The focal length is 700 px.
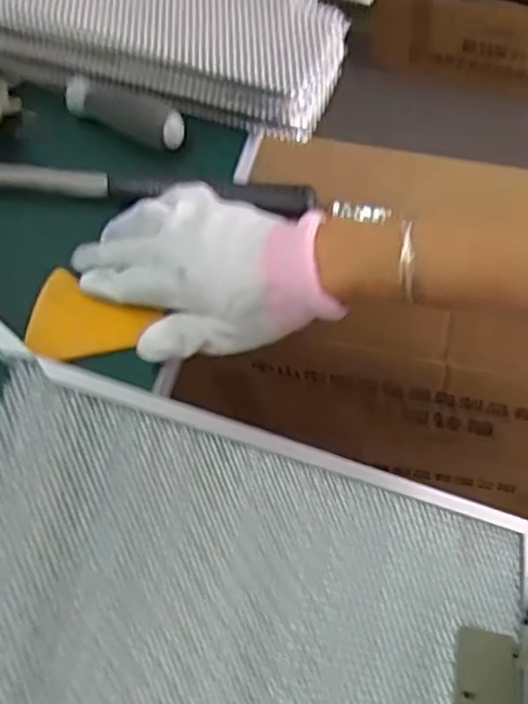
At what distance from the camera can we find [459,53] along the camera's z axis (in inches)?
61.69

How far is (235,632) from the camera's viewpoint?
1.220 ft

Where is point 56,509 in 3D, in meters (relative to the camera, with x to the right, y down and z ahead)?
(-0.107, 0.086, 0.380)

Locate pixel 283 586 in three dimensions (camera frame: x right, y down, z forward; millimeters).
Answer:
(11, 136, 391)

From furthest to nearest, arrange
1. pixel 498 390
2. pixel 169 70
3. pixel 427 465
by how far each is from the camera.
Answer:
pixel 427 465
pixel 498 390
pixel 169 70

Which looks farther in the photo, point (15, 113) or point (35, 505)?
point (15, 113)

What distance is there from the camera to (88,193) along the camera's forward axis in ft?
1.665

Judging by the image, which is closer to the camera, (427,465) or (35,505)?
(35,505)

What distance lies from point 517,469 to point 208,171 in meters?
0.474

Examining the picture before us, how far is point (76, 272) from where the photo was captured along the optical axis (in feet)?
1.562

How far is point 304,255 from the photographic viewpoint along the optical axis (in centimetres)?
41.9

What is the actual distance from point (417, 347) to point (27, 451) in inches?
14.07

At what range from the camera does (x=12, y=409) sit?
15.66 inches

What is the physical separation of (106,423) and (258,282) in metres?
0.114

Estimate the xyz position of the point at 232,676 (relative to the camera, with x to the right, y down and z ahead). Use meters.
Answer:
(-0.017, 0.175, 0.359)

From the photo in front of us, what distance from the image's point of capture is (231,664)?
0.362 meters

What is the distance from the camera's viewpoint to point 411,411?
0.708 m

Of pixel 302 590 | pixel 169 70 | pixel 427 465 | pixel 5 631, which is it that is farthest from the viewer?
pixel 427 465

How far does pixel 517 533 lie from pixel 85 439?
285 millimetres

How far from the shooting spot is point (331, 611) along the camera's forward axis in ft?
1.283

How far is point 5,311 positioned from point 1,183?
0.081 metres

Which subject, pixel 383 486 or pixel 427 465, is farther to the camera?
pixel 427 465

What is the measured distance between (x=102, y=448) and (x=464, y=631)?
24.4cm
